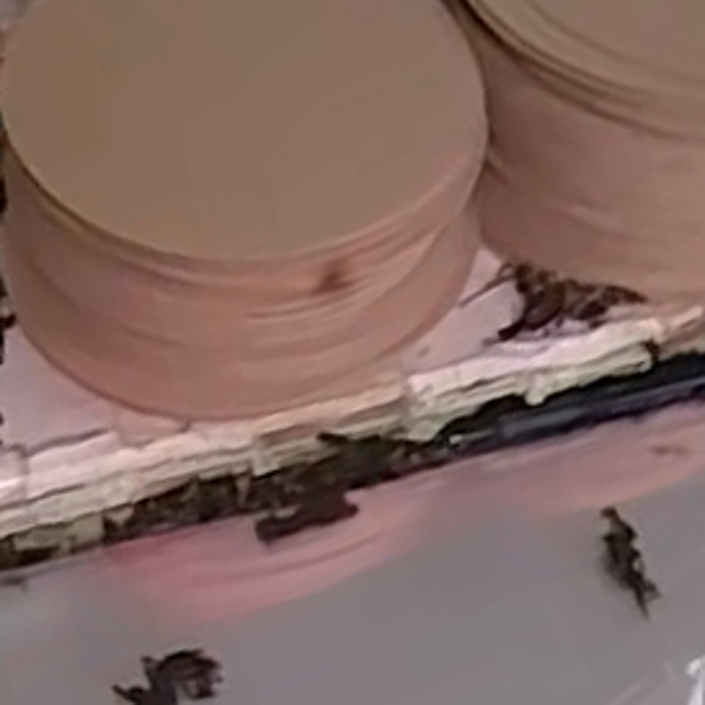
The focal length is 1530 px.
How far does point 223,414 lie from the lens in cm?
48.5

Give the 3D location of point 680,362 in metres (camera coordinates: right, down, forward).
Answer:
(0.111, 0.004, 0.542)

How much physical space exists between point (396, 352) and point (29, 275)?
0.12m

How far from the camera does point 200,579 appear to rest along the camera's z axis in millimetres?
495

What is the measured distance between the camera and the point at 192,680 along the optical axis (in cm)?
43.9

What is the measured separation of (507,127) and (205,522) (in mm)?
159

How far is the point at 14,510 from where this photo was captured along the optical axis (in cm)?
47.7

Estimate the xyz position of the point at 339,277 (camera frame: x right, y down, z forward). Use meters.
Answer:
(-0.004, -0.021, 0.445)

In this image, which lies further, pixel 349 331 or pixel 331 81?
pixel 331 81

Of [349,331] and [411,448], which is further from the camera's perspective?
[411,448]

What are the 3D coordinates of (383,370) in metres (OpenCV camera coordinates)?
(0.010, 0.006, 0.501)

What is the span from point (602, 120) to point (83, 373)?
7.08 inches

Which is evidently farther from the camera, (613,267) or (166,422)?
(613,267)

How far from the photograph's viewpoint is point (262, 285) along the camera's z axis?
0.44 metres

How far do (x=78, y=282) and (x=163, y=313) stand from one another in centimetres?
3.5

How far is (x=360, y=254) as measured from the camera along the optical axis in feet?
1.46

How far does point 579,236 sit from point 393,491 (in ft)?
0.35

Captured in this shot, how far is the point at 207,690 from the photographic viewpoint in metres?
0.44

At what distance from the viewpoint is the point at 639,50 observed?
1.629ft

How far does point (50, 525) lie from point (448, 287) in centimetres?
14.8

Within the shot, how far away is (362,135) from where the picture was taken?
21.69 inches
